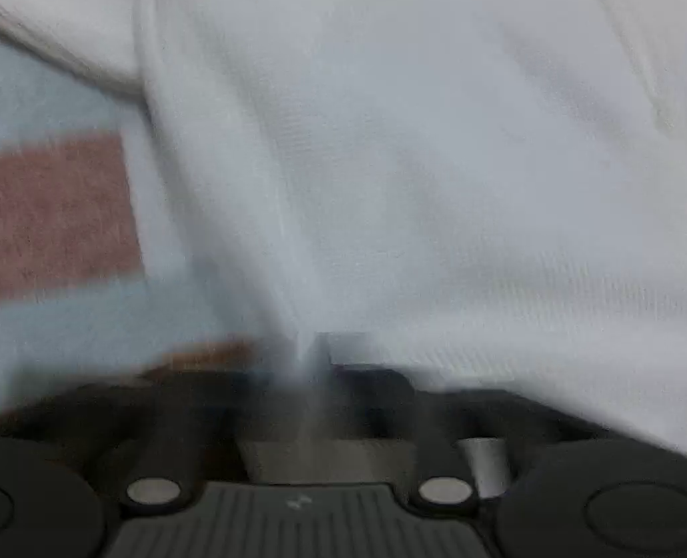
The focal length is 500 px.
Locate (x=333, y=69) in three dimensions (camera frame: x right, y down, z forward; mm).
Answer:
(-3, -89, 198)

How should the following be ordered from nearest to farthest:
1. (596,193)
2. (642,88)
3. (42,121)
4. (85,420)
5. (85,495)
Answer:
(85,495), (85,420), (42,121), (596,193), (642,88)

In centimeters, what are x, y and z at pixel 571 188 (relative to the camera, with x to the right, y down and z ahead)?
(11.3, -4.2, 22.4)

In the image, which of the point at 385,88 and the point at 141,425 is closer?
the point at 141,425

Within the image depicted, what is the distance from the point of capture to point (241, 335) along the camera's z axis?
177 mm

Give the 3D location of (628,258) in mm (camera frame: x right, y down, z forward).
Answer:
(143, -7, 220)

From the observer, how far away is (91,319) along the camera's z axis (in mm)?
170

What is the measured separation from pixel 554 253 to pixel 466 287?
0.048 meters

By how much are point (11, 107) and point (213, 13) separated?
9.9 centimetres

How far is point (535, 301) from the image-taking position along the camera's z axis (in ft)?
0.649

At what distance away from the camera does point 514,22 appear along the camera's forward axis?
0.831ft

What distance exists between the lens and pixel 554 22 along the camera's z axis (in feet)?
0.870

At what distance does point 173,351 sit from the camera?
178mm

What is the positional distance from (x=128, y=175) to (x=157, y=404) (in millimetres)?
128

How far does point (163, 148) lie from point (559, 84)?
219 millimetres

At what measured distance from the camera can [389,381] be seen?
10.3cm

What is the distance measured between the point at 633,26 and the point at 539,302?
0.890 feet

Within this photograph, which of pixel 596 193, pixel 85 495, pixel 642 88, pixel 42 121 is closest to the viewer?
pixel 85 495

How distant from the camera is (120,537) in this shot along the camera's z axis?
50mm

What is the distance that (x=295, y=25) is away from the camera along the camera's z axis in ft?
0.653

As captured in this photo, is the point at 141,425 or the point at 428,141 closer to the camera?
the point at 141,425

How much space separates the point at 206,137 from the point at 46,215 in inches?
2.83

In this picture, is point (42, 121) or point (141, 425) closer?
point (141, 425)
